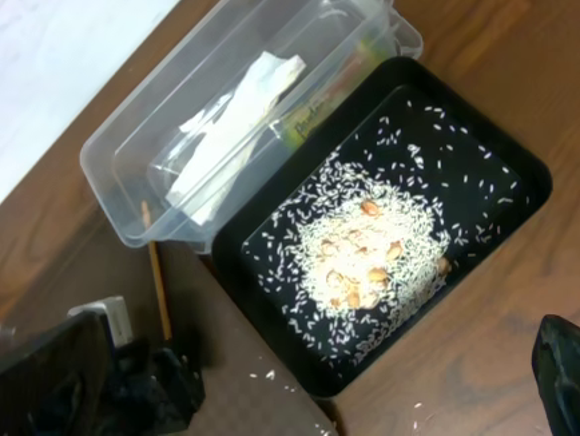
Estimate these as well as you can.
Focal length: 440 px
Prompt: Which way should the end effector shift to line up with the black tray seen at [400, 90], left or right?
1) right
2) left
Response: 1

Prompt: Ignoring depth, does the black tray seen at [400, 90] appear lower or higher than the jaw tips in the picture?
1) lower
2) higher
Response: 2

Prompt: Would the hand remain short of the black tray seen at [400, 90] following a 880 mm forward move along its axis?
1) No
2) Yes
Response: 1

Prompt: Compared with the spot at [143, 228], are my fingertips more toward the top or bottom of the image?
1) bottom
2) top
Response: 1

